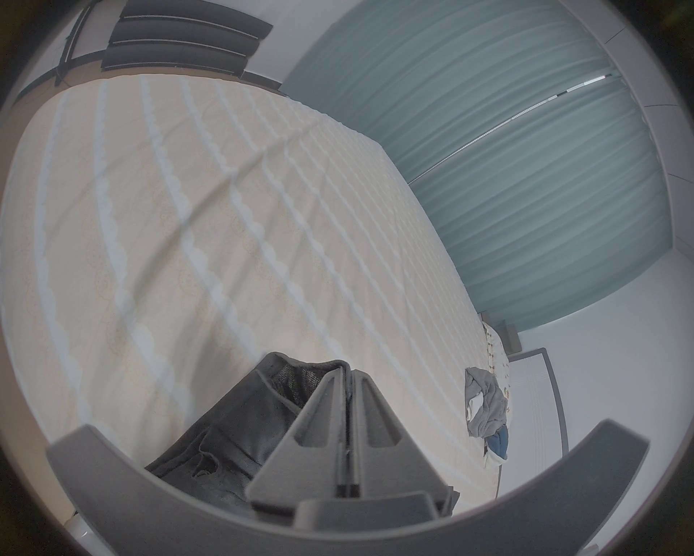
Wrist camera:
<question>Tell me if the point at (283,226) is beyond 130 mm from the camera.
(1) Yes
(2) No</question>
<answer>1</answer>
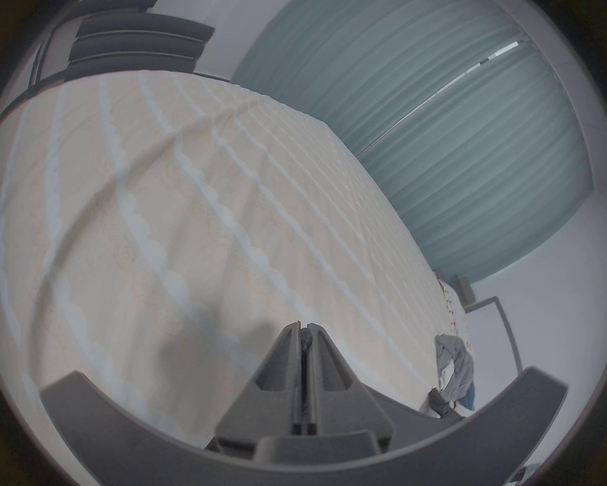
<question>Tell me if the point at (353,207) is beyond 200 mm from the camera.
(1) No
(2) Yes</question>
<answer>2</answer>
